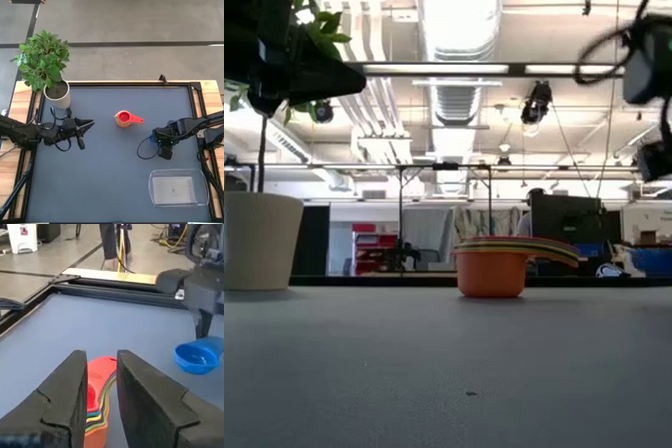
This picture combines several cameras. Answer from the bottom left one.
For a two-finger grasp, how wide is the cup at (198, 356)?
Maybe 61 mm.
